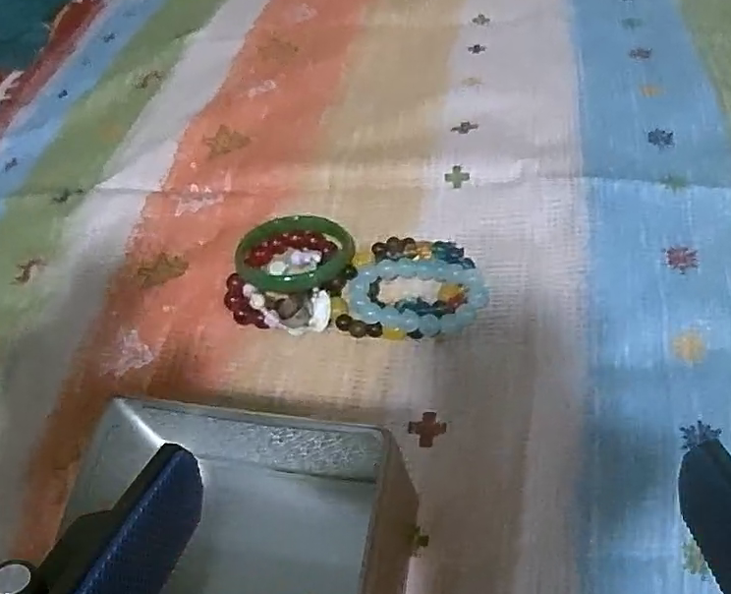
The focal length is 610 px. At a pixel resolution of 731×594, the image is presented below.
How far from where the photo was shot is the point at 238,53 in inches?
21.75

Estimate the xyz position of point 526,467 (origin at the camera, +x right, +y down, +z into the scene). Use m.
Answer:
(0.075, 0.082, 0.273)

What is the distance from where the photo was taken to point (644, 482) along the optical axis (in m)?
0.253

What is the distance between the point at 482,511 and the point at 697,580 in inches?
4.18

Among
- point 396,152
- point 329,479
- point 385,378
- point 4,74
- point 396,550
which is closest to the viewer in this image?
point 396,550

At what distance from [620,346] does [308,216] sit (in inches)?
8.47

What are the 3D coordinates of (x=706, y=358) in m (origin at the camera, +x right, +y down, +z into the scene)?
(0.180, 0.034, 0.284)

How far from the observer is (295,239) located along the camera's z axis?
0.390m

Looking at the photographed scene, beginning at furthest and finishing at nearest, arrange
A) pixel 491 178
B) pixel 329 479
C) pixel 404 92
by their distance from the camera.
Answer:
pixel 404 92 → pixel 491 178 → pixel 329 479

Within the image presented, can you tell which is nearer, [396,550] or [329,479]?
[396,550]

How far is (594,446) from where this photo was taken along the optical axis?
0.888 ft

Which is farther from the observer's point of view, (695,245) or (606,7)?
(606,7)

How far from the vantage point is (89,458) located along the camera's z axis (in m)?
0.257

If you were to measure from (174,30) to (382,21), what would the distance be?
256 mm

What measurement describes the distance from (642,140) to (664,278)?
12.5 centimetres

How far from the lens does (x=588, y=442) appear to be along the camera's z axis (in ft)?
0.895

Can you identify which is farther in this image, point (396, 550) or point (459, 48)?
point (459, 48)

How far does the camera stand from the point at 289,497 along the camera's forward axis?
28.4 cm

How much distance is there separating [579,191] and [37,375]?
0.375 m

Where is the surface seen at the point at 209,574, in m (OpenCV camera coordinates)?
(-0.080, 0.136, 0.270)

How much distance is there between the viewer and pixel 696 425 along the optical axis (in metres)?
0.263

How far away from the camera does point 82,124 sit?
0.545 m

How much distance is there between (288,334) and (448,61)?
278 mm
